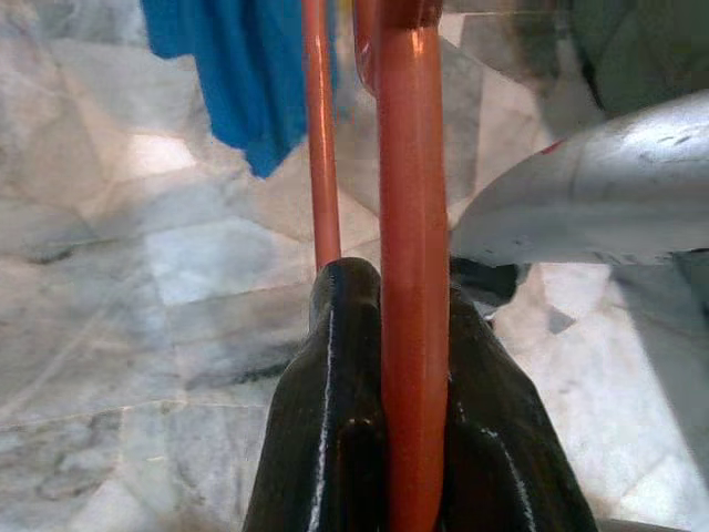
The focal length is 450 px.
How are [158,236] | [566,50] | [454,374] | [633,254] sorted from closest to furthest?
[454,374], [633,254], [158,236], [566,50]

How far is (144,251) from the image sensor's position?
2.710 ft

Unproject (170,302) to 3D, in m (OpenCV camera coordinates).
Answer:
(-0.335, 0.068, 0.800)

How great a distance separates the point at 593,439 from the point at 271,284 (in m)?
0.620

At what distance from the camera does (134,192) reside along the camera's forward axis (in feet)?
2.815

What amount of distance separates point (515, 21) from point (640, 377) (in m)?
0.793

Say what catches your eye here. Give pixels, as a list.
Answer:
- hanger bar [412,277]

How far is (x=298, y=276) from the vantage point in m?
0.824

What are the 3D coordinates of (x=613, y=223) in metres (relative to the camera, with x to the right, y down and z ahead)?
(0.155, -0.025, 0.277)

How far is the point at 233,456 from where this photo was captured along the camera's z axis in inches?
28.92

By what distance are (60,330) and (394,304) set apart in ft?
2.932

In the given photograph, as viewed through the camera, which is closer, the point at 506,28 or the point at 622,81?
the point at 622,81

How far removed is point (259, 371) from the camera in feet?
2.539

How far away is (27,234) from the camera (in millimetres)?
828

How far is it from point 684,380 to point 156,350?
94.9cm

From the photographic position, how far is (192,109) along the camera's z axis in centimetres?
91.7

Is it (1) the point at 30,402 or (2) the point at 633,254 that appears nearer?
(2) the point at 633,254

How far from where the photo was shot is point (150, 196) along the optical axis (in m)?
0.856
